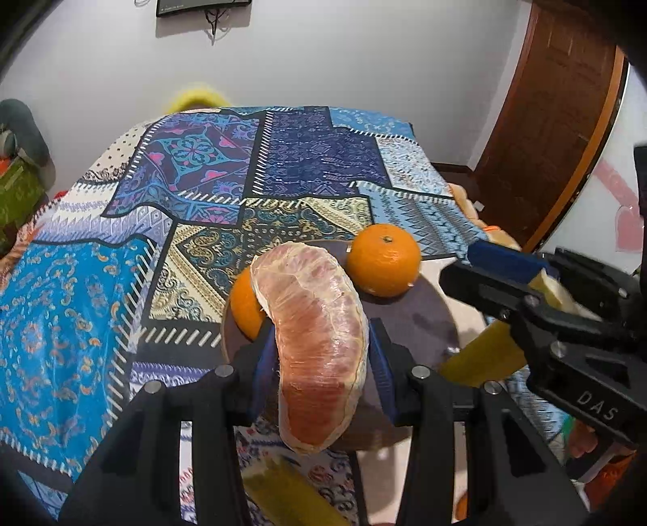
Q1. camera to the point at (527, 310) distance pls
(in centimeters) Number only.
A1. 7.2

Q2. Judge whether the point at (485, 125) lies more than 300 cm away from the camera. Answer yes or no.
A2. No.

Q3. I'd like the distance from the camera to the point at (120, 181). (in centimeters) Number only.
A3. 24.5

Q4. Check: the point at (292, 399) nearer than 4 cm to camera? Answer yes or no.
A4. No.

